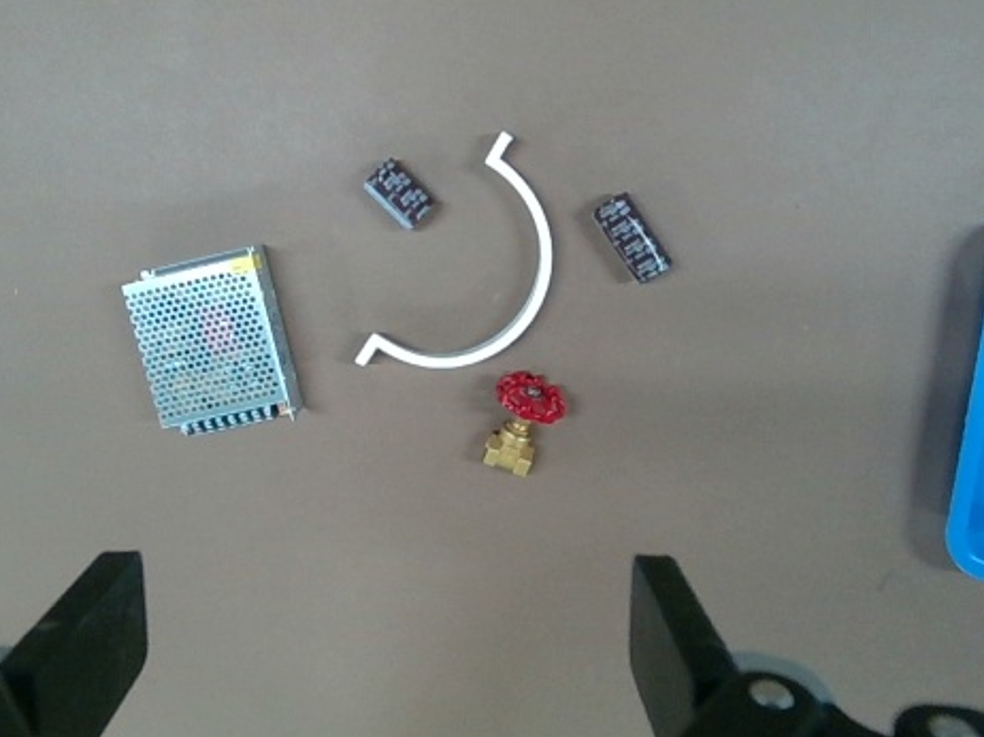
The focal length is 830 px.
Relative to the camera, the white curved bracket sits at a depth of 23.8in.
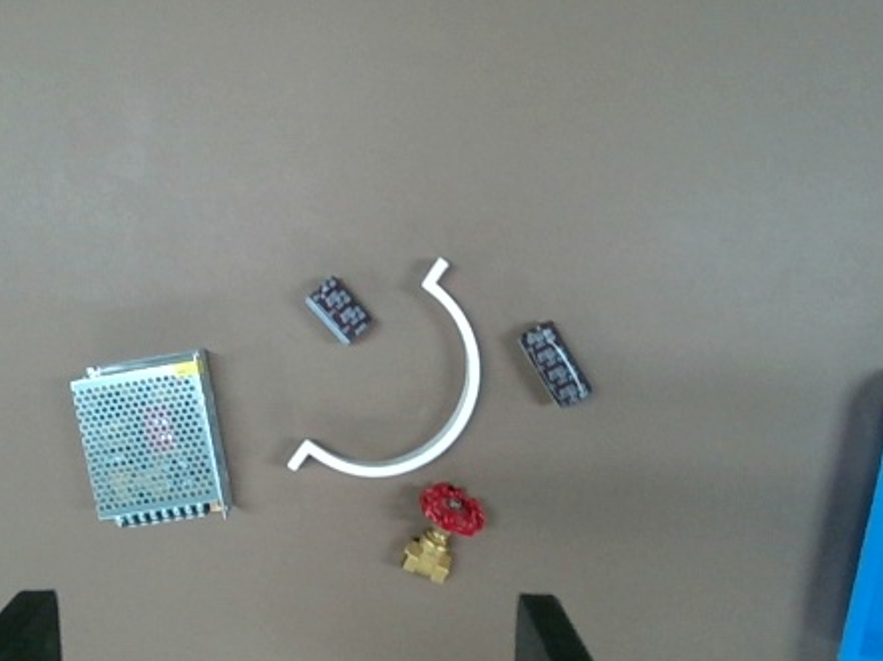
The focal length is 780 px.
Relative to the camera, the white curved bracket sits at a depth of 23.6in.
